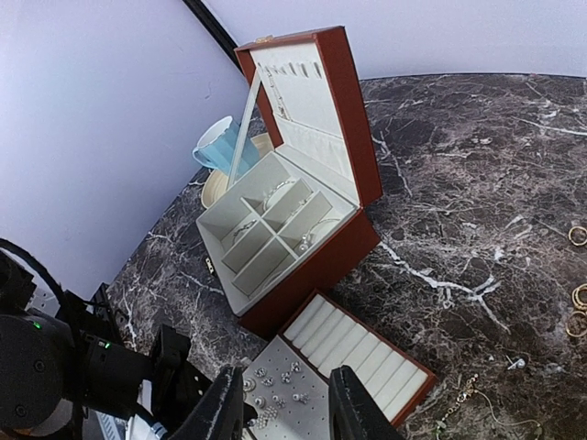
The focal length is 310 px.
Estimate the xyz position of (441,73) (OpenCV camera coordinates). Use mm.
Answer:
(293, -275, 495)

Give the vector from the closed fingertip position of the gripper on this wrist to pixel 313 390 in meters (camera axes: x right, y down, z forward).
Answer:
(0.025, 0.100, 0.158)

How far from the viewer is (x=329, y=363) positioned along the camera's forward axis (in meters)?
0.260

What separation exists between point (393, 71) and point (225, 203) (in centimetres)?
42.7

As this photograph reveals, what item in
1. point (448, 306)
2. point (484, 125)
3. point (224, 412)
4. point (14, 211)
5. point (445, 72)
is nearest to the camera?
point (224, 412)

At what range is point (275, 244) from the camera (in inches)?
15.37

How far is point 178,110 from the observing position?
30.49 inches

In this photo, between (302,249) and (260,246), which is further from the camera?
(260,246)

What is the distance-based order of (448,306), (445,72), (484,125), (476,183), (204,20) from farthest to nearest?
1. (204,20)
2. (445,72)
3. (484,125)
4. (476,183)
5. (448,306)

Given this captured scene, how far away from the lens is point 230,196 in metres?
0.486

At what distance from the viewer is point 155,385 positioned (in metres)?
0.183

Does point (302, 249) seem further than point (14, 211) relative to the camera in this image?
No

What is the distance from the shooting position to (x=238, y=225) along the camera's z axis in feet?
1.668

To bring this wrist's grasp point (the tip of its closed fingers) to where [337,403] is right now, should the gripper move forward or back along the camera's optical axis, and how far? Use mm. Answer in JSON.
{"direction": "back", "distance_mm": 17}

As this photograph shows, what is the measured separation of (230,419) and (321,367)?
0.683 ft

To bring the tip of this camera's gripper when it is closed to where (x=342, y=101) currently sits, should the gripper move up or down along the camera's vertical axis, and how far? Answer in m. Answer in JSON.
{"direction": "up", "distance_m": 0.150}

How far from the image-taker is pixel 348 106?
24.8 cm

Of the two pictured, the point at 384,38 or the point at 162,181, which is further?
the point at 162,181

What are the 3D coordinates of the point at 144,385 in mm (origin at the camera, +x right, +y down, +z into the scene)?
(-96, 112, 179)

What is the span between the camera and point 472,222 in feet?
0.938

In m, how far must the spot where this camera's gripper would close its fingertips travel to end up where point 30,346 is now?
0.119

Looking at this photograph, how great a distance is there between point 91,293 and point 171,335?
0.660 meters

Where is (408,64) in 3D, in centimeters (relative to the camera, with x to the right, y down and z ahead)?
(24.1, -30.4, 53.0)

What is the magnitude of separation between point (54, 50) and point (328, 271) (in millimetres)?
774

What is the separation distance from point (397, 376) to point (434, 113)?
37.3cm

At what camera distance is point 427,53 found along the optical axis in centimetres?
47.9

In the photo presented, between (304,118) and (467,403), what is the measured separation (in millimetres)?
345
